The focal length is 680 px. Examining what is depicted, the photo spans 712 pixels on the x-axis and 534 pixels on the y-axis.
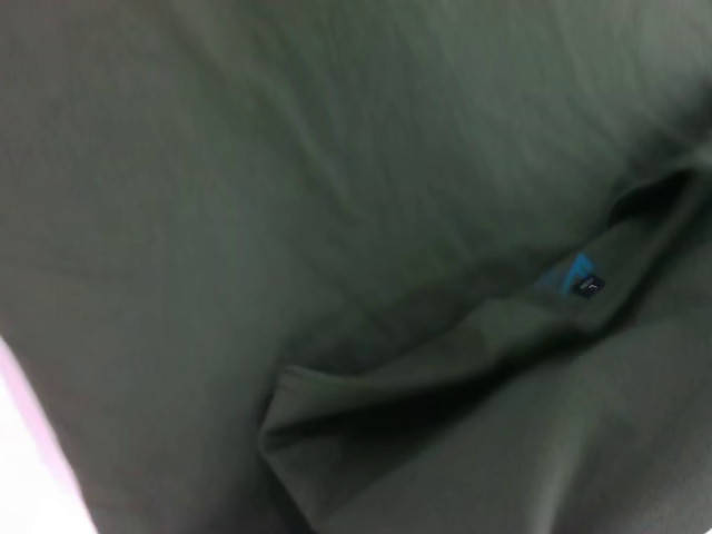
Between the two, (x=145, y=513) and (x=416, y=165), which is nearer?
(x=145, y=513)

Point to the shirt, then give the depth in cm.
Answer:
(279, 223), 33.5 cm

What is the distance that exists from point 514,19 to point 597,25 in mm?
67

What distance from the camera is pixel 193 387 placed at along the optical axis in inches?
12.12

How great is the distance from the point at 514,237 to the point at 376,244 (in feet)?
0.289

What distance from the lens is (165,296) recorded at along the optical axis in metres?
0.308

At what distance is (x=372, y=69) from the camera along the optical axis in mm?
367

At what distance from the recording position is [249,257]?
32.6 centimetres

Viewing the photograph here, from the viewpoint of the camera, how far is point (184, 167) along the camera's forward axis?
318 millimetres

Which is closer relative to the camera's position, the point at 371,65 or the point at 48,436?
the point at 48,436

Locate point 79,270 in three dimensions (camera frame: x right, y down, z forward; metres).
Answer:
(-0.116, 0.000, 0.295)

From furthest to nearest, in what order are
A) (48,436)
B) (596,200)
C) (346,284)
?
(596,200) > (346,284) > (48,436)

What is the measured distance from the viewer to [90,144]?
0.993 ft

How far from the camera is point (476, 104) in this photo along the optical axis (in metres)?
0.393

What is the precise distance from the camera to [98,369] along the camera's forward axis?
0.960 ft

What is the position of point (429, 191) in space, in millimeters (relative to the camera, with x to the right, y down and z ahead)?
(45, -44, 373)

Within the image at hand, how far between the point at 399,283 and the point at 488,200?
0.076 m

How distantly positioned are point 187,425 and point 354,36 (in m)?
0.218
